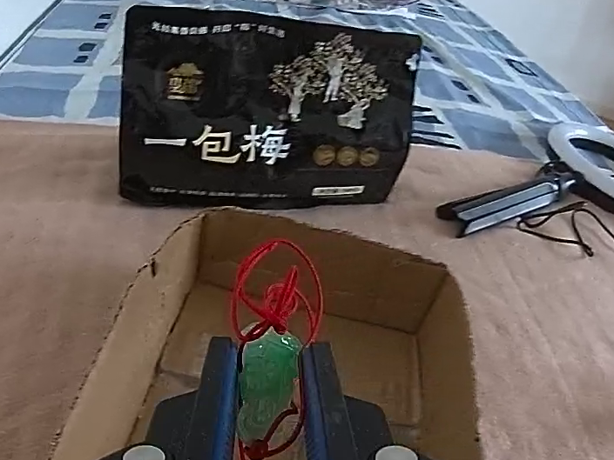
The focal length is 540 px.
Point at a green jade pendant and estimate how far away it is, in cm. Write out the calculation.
Pixel: (266, 360)
Edges: (255, 441), (275, 331)
Size in pixels = √((275 - 255)² + (441 - 331)²) = 112 px
Real size ≈ 2.5 cm
Distance from the camera = focal length · real size / size in pixels = 540 · 2.5 / 112 = 12.1 cm
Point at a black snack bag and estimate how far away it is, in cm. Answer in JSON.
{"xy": [242, 109], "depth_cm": 39.3}
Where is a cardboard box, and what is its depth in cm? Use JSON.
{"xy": [396, 329], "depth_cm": 34.4}
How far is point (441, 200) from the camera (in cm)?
48.7
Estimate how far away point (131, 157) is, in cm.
38.4
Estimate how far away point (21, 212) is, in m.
0.381
